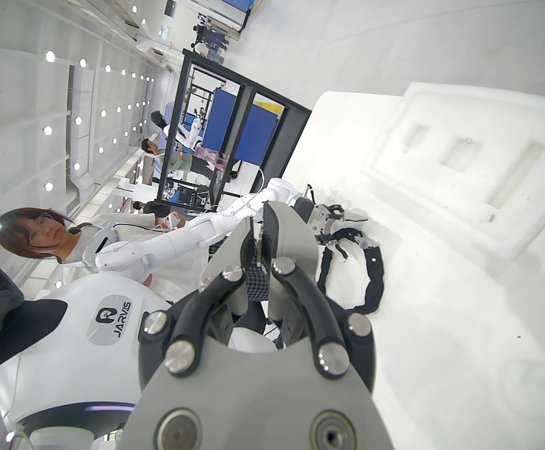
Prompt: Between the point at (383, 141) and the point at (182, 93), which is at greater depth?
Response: The point at (182, 93) is the more distant one.

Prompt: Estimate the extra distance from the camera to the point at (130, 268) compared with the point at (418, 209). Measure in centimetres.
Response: Approximately 15.9 centimetres.

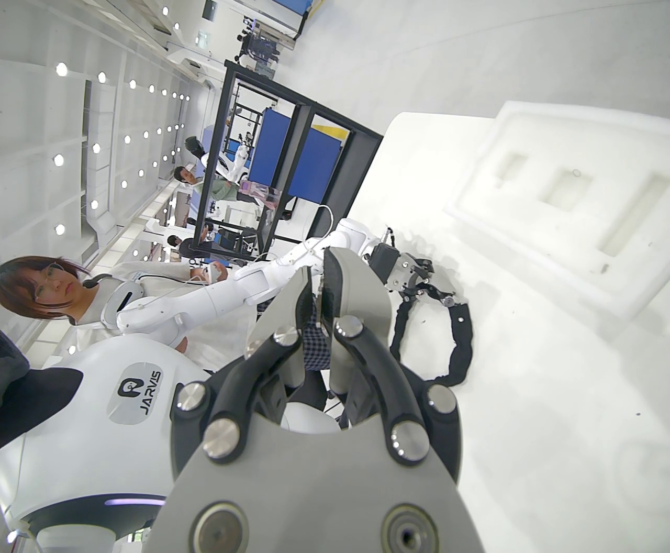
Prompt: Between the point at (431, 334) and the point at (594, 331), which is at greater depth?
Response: The point at (431, 334) is the more distant one.

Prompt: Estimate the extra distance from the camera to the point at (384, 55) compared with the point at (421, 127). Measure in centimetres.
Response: Approximately 134.0 centimetres.

